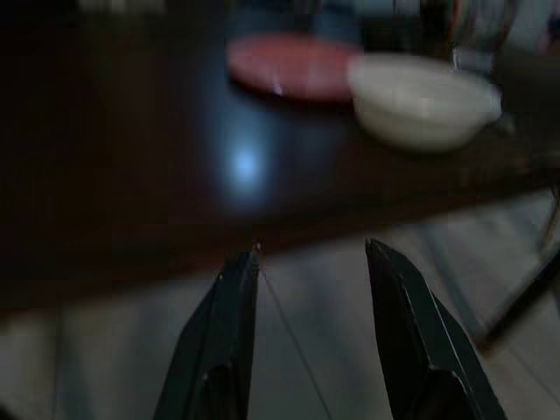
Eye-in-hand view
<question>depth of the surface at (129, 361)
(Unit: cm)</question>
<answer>85.2 cm</answer>
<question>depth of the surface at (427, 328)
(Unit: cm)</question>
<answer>7.2 cm</answer>
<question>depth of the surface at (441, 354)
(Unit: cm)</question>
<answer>6.7 cm</answer>
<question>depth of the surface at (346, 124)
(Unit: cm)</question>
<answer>34.8 cm</answer>
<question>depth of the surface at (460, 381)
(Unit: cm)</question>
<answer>6.3 cm</answer>
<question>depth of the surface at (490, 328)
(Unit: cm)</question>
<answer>96.3 cm</answer>
